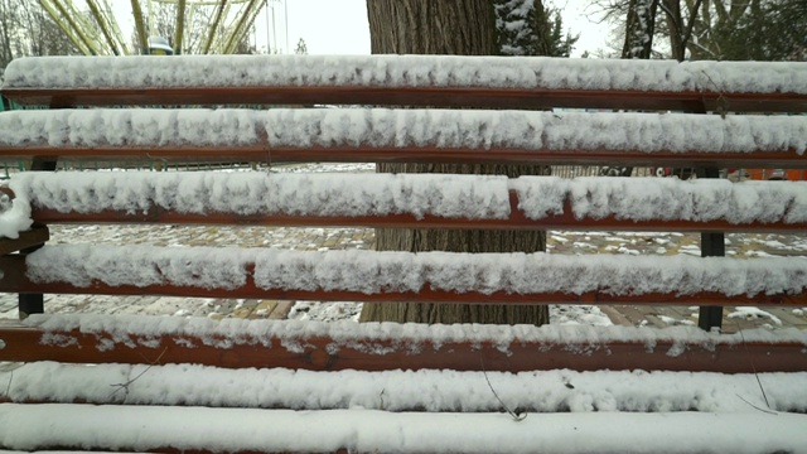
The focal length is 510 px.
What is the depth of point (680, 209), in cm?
74.2
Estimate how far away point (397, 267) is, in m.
0.75
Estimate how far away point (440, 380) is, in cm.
74.2
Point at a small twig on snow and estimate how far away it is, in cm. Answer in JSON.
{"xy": [755, 373], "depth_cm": 75.3}
